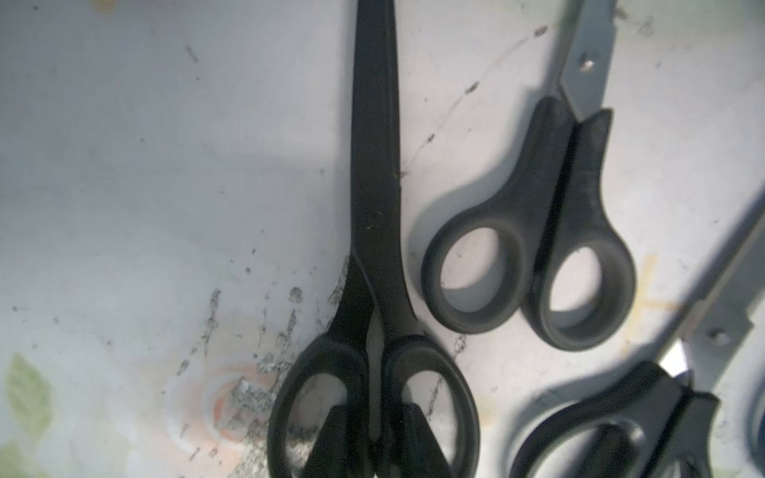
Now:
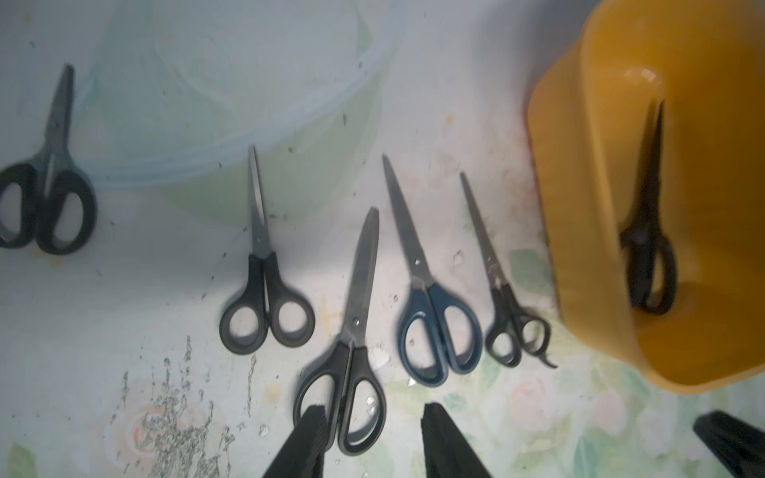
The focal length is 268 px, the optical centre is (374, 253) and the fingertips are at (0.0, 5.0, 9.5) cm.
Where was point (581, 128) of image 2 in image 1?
out of view
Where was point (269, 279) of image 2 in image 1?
[582, 180]
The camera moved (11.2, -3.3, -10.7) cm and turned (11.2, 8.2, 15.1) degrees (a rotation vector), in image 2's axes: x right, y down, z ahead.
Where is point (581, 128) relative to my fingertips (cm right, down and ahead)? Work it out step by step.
In image 1: out of view, so can't triangulate
Depth ≈ 16.5 cm
Right of the camera ≈ 12.8 cm
Down from the camera ≈ -7.3 cm
From the fingertips = (right, down, depth) - fingertips = (12.8, -7.3, 16.5) - (0.0, 5.0, 9.5) = (12.8, -12.3, 7.0) cm
Would the fingertips close on that exact spot? no
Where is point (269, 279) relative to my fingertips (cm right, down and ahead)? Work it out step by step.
In image 1: (582, 180)
Lens distortion: small
Without the rotation = (582, 180) rotated by (-11.2, -8.2, -15.1) degrees = (503, 198)
Disparity in x = 503 - 269 = 234 px
Pixels from centre = 503 - 374 = 129 px
Depth = (focal length * move right - pixels from centre * move ahead) / disparity = (268 * 11.2 - 129 * (-10.7)) / 234 = (3001.6 - (-1380.3)) / 234 = 4381.9 / 234 = 18.7 cm
Right of the camera = (x - centre x) * depth / focal length = (269 - 374) * 18.7 / 268 = -7.3 cm
Down from the camera = (y - centre y) * depth / focal length = (279 - 253) * 18.7 / 268 = 1.8 cm
From the fingertips = (right, down, depth) - fingertips = (-7.3, 1.8, 18.7) - (0.0, 5.0, 9.5) = (-7.3, -3.2, 9.2) cm
Would the fingertips close on that exact spot? no
